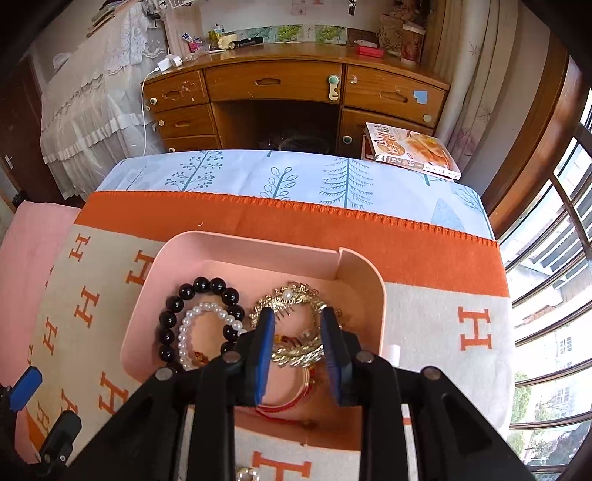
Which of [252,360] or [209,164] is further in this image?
[209,164]

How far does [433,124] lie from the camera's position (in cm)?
56.9

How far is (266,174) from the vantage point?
0.894 ft

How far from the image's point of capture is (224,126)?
825 millimetres

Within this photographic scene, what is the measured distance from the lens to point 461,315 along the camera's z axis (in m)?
0.171

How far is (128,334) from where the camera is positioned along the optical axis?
12.7 cm

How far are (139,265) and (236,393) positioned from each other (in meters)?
0.212

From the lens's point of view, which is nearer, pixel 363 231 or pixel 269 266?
pixel 269 266

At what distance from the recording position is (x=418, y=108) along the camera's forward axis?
0.540 meters

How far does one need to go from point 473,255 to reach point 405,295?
11.1 cm

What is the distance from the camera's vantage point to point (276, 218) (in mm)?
232

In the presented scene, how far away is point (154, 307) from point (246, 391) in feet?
0.448

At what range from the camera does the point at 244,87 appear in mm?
622

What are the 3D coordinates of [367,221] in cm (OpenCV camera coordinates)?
(7.4, -3.5, 22.7)

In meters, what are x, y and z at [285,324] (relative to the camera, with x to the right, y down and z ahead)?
(-0.009, 0.055, 0.174)

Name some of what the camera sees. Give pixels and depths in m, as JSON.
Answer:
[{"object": "cream blanket", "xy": [425, 314], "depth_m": 0.175}, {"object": "pink tray", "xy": [370, 281], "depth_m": 0.154}]

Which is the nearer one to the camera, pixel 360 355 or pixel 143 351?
pixel 360 355

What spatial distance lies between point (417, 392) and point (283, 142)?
3.710 feet
